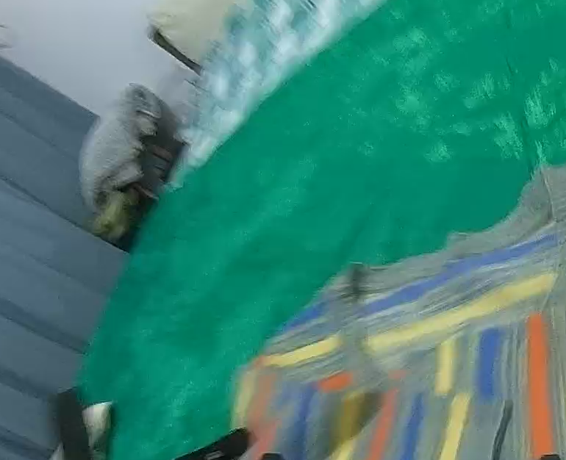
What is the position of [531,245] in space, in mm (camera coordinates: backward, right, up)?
(-191, 115, -3)

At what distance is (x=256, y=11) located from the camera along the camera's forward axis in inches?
57.57

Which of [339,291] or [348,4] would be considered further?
[348,4]

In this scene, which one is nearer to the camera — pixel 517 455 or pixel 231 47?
pixel 517 455

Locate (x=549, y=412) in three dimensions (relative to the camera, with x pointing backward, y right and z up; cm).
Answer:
(-14.0, 10.0, -6.7)

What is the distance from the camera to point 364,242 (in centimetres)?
32.9

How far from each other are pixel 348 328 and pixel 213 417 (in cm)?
18.9

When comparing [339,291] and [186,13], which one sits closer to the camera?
[339,291]

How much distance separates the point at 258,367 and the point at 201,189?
0.654 m

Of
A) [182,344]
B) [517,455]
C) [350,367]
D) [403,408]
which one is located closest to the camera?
[517,455]

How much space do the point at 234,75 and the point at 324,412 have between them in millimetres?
1408

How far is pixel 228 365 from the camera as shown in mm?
415

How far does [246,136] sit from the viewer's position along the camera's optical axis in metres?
0.897

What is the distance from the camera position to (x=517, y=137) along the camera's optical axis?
25.2 cm

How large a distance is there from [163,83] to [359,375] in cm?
226.7

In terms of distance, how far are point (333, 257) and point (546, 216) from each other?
189mm

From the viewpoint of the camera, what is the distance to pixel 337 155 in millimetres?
464

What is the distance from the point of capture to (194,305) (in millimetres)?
590

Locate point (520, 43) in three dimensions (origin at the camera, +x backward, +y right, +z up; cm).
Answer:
(-31.2, 17.4, 16.2)

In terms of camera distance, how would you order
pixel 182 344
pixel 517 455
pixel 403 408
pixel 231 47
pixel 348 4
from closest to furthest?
1. pixel 517 455
2. pixel 403 408
3. pixel 182 344
4. pixel 348 4
5. pixel 231 47

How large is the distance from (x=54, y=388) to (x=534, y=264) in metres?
2.013

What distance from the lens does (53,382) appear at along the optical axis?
1.735m

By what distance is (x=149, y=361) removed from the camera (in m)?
0.651
